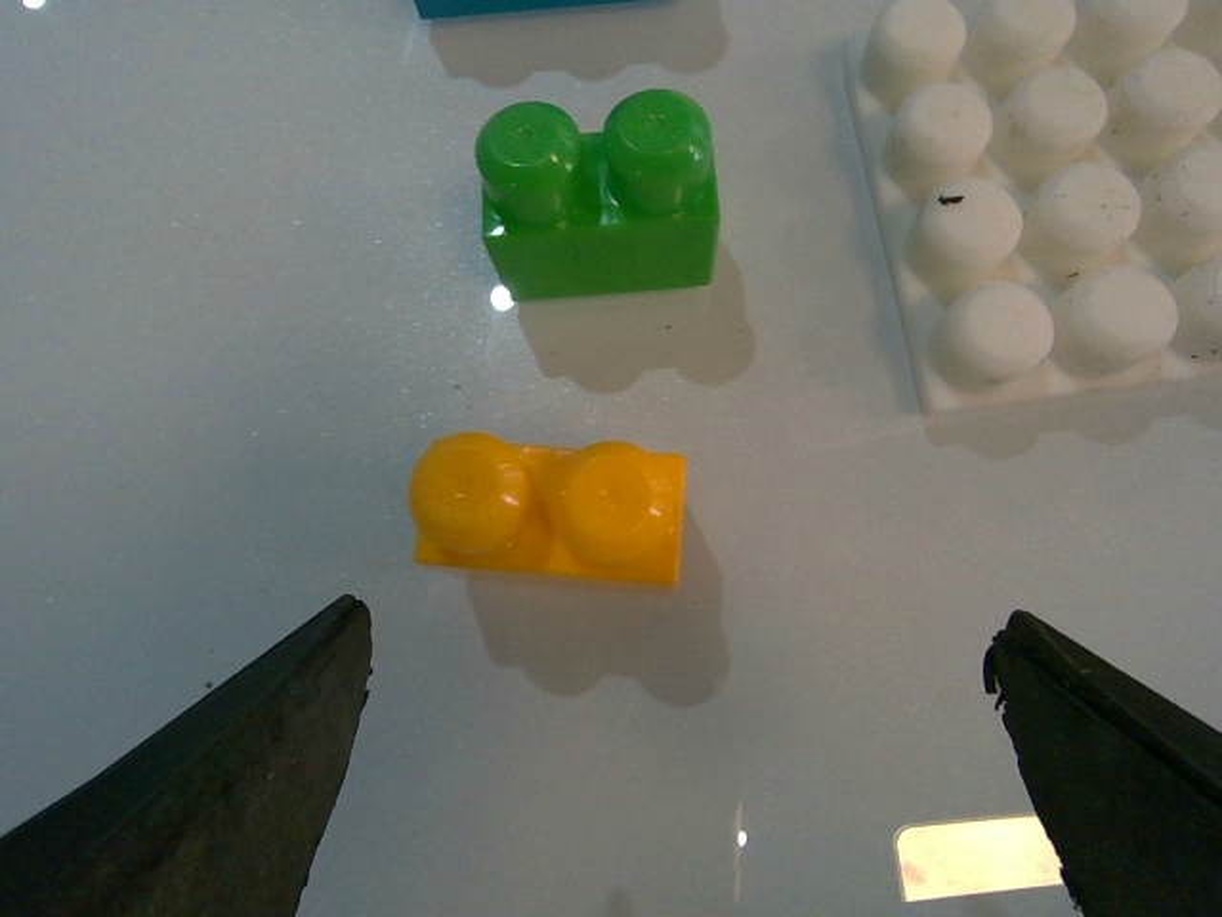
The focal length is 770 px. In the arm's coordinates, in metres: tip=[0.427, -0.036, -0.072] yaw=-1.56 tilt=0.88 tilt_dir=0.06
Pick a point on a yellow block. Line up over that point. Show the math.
Yellow block: at (550, 509)
Going straight down, the gripper lands at: (657, 690)
Offset right in the image ≈ -0.026 m
Offset up in the image ≈ 0.037 m
Image right, in the arm's axes = (cos(yaw), sin(yaw)) = (cos(-1.56), sin(-1.56)) = (0.011, -1.000)
Image up, in the arm's axes = (-sin(yaw), cos(yaw)) = (1.000, 0.011)
Move = offset right × image right + offset up × image up = -0.026 × (0.011, -1.000) + 0.037 × (1.000, 0.011) = (0.037, 0.026) m
Goal = tip + move = (0.427, -0.036) + (0.037, 0.026) = (0.464, -0.010) m
Length of the move = √(0.037² + 0.026²) = 0.045 m
Already lined up (within 0.02 m)? 0.045 ≥ 0.02, so no
